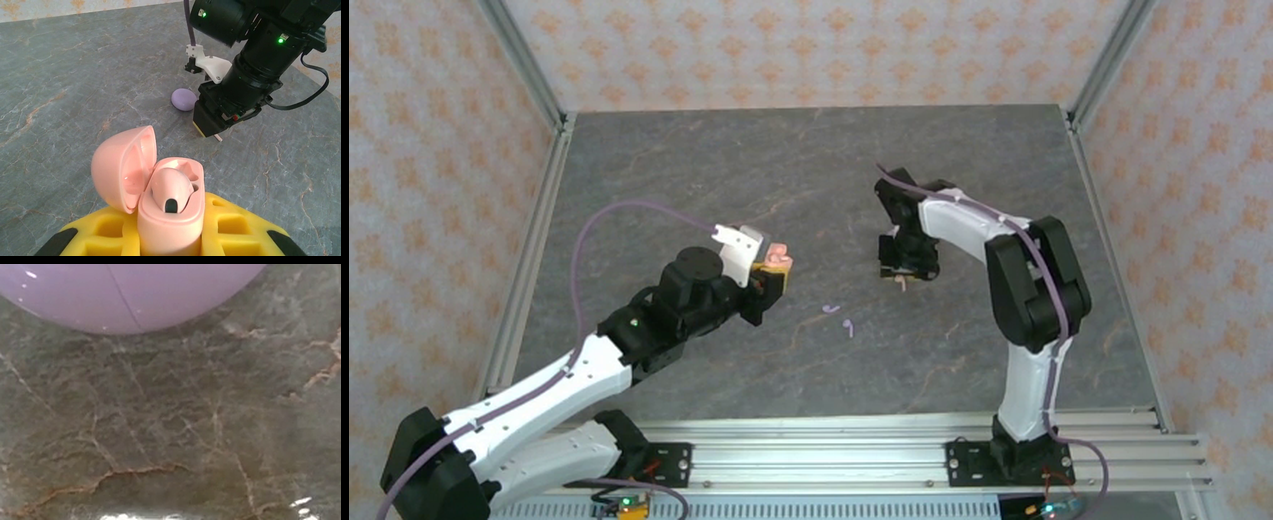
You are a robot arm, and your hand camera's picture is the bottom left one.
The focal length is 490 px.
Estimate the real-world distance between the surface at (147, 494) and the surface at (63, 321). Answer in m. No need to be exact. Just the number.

0.04

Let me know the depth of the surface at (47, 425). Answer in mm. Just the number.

85

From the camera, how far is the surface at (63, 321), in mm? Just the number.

65

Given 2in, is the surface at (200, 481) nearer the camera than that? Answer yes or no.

No.

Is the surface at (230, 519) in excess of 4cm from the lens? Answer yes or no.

Yes.

